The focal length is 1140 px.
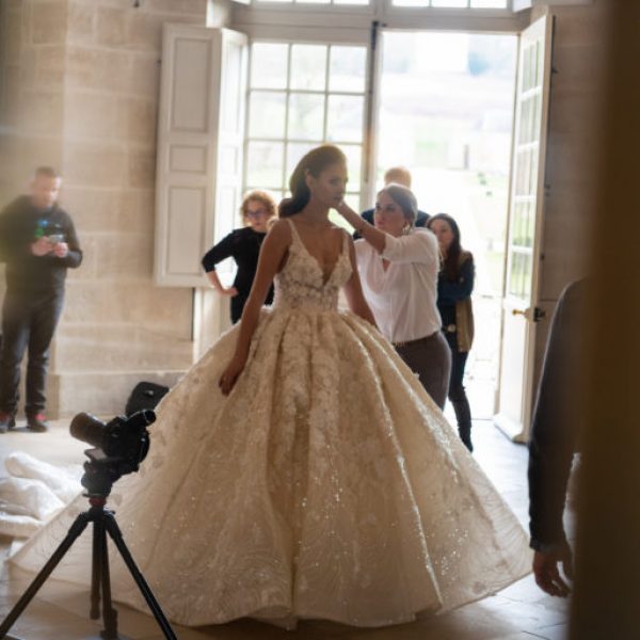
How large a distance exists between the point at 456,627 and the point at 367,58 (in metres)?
5.01

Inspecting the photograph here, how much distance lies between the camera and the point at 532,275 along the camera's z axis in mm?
6906

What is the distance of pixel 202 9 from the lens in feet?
24.4

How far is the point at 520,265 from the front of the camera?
7.34 metres

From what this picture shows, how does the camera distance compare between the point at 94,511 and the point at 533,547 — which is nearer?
the point at 533,547

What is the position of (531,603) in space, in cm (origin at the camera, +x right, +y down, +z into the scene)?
(71, 95, 382)

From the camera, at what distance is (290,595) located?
10.9 ft

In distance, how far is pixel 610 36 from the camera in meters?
0.28

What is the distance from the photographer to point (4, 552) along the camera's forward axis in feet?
14.1

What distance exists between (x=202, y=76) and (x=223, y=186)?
0.73 m

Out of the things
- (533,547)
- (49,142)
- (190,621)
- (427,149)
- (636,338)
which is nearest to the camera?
(636,338)

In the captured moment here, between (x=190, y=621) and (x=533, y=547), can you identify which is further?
(x=190, y=621)

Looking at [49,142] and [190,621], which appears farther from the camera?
[49,142]

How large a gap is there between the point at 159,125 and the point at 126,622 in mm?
4575

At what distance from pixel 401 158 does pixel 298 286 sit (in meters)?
11.5

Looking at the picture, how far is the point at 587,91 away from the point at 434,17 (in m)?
7.72

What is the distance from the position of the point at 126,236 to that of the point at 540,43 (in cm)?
290

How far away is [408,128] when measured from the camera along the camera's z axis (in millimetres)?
15477

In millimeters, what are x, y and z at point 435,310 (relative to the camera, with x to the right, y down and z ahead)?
(462, -36, 4547)

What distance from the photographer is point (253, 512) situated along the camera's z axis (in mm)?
3410

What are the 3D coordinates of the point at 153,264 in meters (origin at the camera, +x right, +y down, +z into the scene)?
(-1.10, -0.37, 7.52)

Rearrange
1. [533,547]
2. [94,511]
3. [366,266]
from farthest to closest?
[366,266]
[94,511]
[533,547]

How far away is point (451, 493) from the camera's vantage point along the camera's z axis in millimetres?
3682
